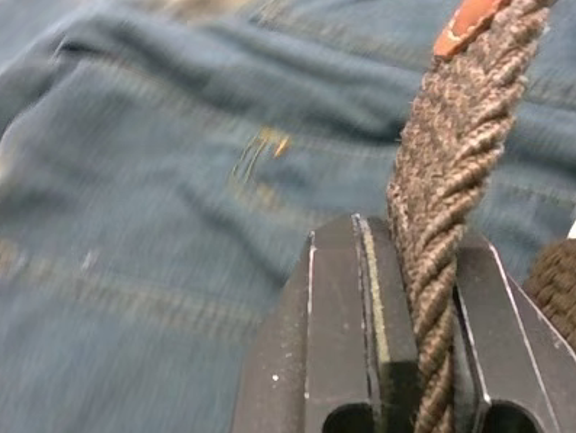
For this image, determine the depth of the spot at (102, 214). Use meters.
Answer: 0.231 meters
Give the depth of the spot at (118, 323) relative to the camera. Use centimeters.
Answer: 20.0 centimeters
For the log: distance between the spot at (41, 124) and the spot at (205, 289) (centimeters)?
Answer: 11.2 centimeters
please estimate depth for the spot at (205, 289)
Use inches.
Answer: 8.0 inches
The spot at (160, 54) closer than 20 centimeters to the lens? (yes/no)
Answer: no
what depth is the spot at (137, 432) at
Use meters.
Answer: 0.175 meters
